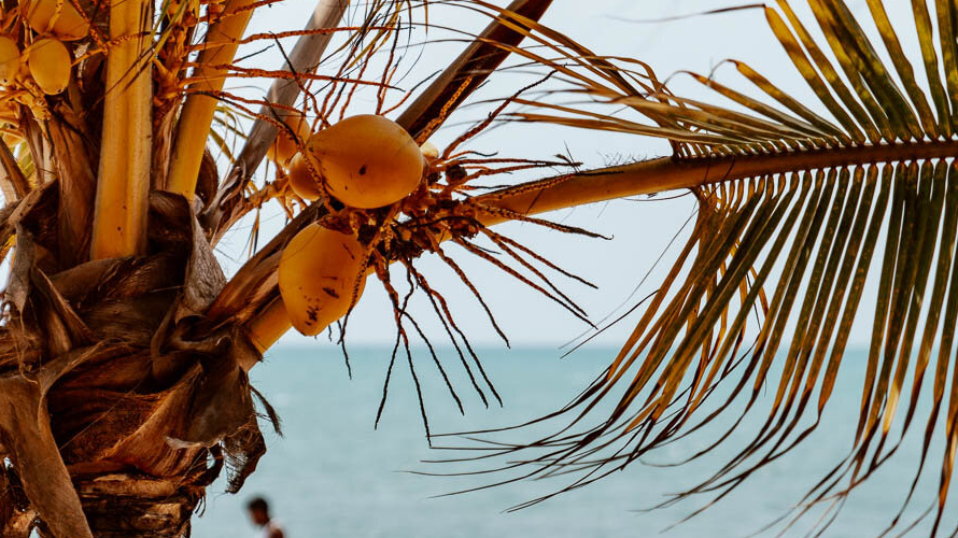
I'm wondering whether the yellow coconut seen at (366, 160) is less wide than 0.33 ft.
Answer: No.
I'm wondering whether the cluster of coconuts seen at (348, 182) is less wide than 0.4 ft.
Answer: No.
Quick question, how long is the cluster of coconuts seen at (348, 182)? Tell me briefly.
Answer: Somewhere around 1.5 ft.
